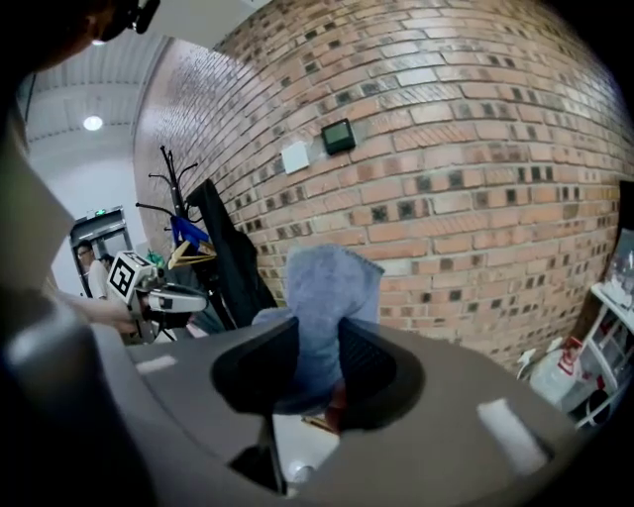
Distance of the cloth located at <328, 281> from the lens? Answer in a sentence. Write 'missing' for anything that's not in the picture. The z-distance from the camera to the cloth located at <328, 281> is 0.098 metres.
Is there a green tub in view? No
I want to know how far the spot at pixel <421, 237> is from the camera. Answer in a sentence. Looking through the camera, the spot at pixel <421, 237> is about 0.378 metres away.
